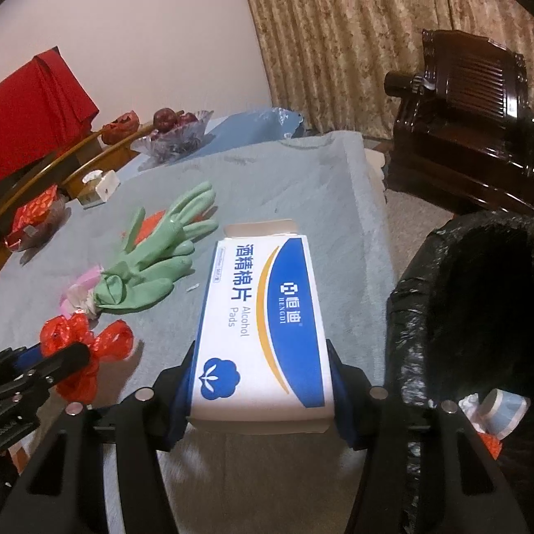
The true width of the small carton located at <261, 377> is 0.05 m.
